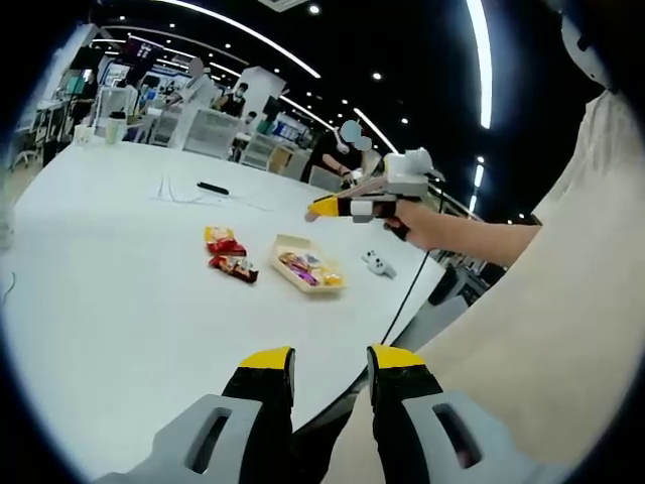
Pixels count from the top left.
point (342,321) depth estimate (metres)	0.42
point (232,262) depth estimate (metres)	0.36
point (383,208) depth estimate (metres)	0.30
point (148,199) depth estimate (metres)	0.38
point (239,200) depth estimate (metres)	0.67
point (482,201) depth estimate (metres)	4.28
